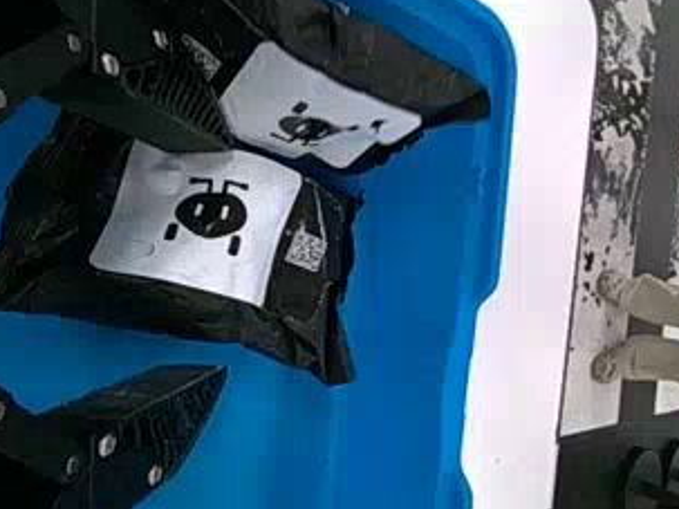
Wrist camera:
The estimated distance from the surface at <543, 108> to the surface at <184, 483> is 31 cm.
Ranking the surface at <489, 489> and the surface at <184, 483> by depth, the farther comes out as the surface at <489, 489>.
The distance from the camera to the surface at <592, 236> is 167 cm.
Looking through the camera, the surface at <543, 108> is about 33 cm away.
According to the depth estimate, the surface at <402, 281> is 23 cm from the camera.
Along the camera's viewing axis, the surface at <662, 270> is 196 cm out.
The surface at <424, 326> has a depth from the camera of 22 cm.
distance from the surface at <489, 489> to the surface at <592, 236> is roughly 160 cm
